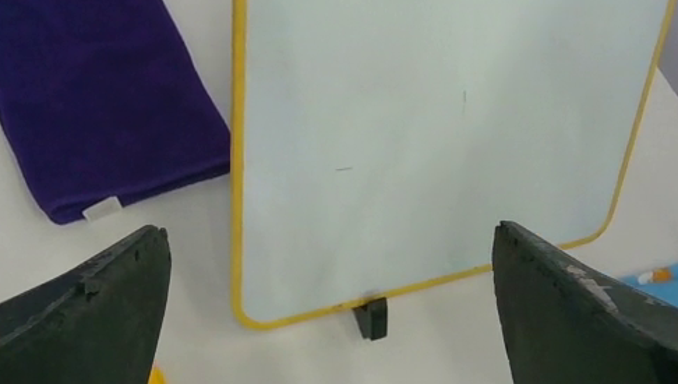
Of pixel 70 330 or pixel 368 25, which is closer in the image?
pixel 70 330

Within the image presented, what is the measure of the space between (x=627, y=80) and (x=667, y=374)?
442mm

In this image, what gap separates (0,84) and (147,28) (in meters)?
0.12

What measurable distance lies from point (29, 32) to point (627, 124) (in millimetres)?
474

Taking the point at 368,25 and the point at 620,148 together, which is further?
the point at 620,148

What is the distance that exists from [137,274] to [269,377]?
0.30 m

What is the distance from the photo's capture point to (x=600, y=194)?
50.8 centimetres

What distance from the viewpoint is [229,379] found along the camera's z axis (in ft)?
1.30

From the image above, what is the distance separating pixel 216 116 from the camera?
0.47 meters

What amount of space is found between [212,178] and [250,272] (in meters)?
0.12

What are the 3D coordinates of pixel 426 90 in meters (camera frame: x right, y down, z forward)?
(0.054, -0.063, 0.370)

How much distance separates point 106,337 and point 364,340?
348 millimetres

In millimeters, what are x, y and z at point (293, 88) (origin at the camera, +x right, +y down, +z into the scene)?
(-25, -56, 326)

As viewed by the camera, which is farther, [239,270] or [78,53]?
[78,53]

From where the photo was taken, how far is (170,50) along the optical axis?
0.49 m

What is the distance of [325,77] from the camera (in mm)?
333

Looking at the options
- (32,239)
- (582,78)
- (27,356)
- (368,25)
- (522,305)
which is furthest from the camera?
(582,78)

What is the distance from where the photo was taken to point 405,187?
0.40 metres

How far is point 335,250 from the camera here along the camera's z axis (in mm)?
391

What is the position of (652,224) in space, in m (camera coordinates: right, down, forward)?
(0.317, 0.032, 0.609)

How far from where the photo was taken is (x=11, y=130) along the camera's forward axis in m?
0.41

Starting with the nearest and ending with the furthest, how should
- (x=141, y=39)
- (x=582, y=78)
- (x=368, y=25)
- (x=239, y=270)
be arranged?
(x=368, y=25), (x=239, y=270), (x=582, y=78), (x=141, y=39)

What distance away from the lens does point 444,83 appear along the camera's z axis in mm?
375
